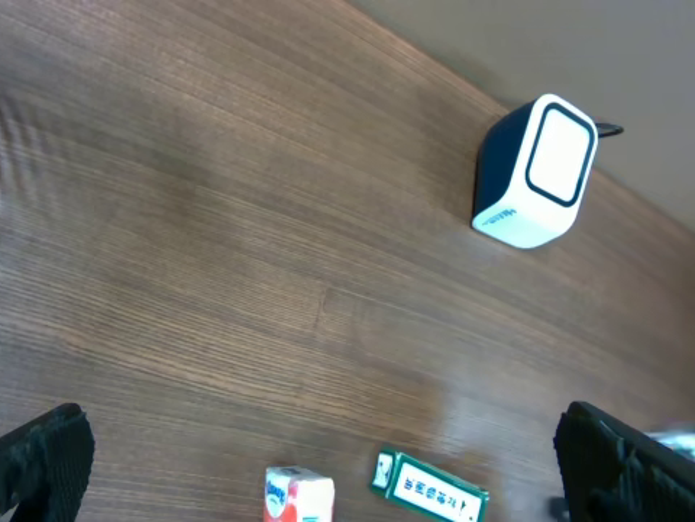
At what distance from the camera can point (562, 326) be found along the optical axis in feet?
1.66

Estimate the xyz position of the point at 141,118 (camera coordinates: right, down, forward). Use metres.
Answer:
(-0.148, -0.102, 0.329)

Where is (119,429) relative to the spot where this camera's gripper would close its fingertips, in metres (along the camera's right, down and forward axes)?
(-0.134, 0.069, 0.183)

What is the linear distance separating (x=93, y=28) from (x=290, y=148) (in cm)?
16.5

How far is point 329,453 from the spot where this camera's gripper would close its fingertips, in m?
0.27

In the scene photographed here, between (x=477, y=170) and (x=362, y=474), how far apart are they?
316 millimetres

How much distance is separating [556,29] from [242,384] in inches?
16.85

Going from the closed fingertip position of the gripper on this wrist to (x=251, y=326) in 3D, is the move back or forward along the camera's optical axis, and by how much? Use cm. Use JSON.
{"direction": "forward", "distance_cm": 24.0}

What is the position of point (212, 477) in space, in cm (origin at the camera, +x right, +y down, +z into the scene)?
(-8.8, 14.0, 29.9)

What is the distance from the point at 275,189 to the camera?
0.37 metres

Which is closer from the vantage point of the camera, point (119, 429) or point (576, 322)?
point (119, 429)

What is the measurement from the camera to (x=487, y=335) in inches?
17.67

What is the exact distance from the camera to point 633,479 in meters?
0.07

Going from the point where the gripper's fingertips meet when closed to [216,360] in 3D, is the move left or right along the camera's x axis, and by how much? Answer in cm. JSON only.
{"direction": "left", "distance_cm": 8.5}

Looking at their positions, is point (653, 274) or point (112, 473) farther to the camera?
point (653, 274)

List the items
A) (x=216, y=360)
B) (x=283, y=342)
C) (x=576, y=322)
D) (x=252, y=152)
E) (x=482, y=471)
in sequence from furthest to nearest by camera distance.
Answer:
(x=576, y=322) > (x=482, y=471) > (x=252, y=152) > (x=283, y=342) > (x=216, y=360)

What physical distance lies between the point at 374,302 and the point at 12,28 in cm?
32.2

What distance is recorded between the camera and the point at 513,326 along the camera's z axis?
18.48 inches

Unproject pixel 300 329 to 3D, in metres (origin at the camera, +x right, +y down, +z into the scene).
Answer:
(-0.036, 0.052, 0.354)

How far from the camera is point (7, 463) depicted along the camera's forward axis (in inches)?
2.71

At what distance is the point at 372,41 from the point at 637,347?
0.46 m

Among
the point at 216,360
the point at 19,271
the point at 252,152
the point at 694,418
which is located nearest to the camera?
the point at 19,271

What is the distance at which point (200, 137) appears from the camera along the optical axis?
1.144ft

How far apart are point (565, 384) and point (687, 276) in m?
0.32

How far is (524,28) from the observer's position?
458 millimetres

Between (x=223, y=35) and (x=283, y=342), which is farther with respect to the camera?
(x=223, y=35)

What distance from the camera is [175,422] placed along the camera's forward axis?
0.29m
